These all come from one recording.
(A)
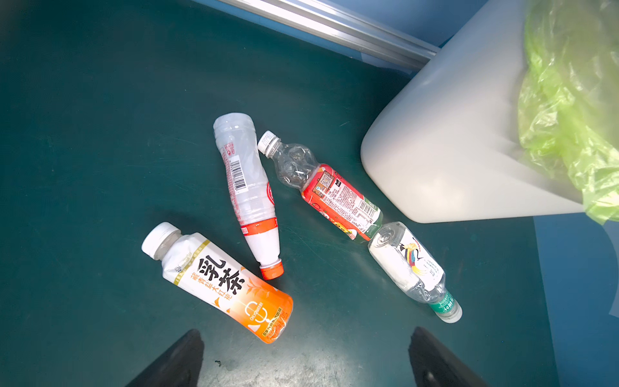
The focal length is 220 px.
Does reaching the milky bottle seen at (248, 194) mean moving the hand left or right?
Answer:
To grasp the milky bottle seen at (248, 194), the jaws have to slide left.
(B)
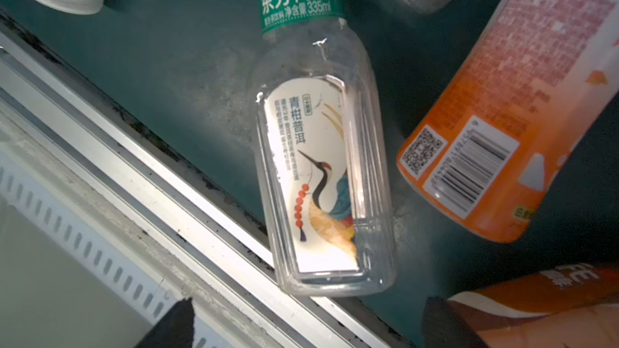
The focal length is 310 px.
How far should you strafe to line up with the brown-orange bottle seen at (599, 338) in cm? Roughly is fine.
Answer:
The lateral offset of the brown-orange bottle seen at (599, 338) from the gripper fingertips is 12 cm to the right.
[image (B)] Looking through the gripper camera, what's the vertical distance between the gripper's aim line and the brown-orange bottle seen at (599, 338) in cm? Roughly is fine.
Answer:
To line the gripper up with the brown-orange bottle seen at (599, 338) in its own frame, it must move 4 cm down.
